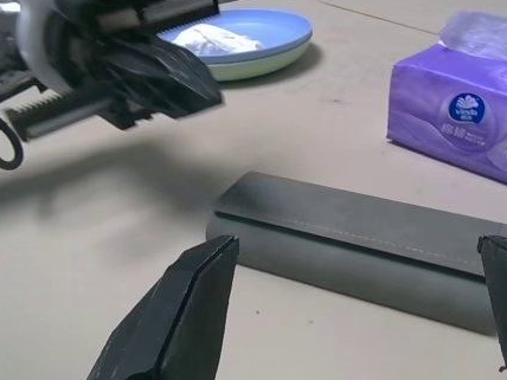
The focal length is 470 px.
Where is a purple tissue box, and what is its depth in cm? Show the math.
Pixel: (506, 121)
Opposite edges: (486, 176), (501, 61)
Span in pixels = sqrt((501 - 486)**2 + (176 - 61)**2) = 116 px
True span ~ 7.8 cm
Depth = focal length * true span / span in pixels = 470 * 7.8 / 116 = 31.6 cm
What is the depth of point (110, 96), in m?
0.238
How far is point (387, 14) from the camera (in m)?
0.687
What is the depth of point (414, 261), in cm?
21.9
